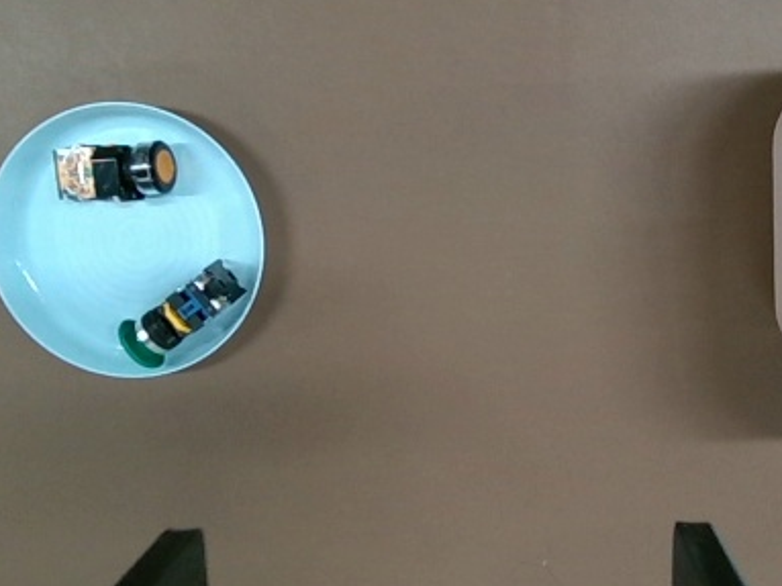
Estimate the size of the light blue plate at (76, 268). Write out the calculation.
Actual size ≈ 18.4 cm
Opposite edges: (23, 139), (224, 340)
Apparent size = √((224 - 23)² + (340 - 139)²) = 284 px
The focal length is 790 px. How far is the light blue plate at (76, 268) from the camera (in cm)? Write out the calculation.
Depth = focal length · actual size / apparent size = 790 · 18.4 / 284 = 51.2 cm
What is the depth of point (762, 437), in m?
0.565
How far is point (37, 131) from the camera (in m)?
0.511
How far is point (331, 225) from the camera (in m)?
0.541
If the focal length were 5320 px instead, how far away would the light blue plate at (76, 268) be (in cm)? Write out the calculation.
Depth = focal length · actual size / apparent size = 5320 · 18.4 / 284 = 344.7 cm
